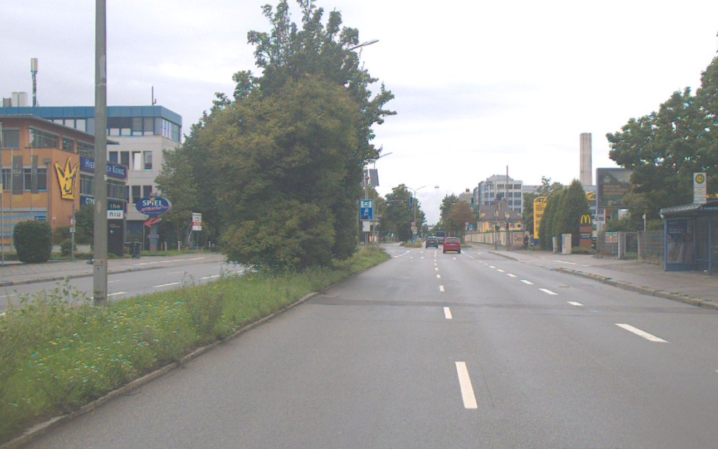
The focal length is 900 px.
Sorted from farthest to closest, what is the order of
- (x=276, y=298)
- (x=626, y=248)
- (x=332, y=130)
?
(x=626, y=248) → (x=332, y=130) → (x=276, y=298)

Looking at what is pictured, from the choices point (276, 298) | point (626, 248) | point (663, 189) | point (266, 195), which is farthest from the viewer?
point (626, 248)

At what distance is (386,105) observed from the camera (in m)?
34.4

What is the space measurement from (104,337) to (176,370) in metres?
0.89

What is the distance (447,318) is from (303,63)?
1192 cm

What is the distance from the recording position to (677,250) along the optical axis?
37896mm

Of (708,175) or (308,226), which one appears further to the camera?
(708,175)

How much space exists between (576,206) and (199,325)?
70.6 meters

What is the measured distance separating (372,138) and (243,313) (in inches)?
723

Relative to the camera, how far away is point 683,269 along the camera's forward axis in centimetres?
3787

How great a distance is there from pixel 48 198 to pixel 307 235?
159 feet

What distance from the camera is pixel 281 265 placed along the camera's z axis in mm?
26072

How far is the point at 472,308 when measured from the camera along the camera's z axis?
20.2m

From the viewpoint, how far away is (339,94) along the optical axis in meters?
26.4

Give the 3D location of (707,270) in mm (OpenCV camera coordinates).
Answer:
(14020, 1754, 35767)

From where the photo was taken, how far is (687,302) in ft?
77.4

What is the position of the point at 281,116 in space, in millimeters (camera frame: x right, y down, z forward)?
(-2297, -3014, 26542)

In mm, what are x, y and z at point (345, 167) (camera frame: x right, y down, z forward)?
(-422, -1690, 28090)

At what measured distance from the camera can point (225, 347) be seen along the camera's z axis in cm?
1241

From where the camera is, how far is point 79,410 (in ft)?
24.0

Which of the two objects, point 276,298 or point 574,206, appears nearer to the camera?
point 276,298

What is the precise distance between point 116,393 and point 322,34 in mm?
19701

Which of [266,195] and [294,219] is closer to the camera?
[294,219]
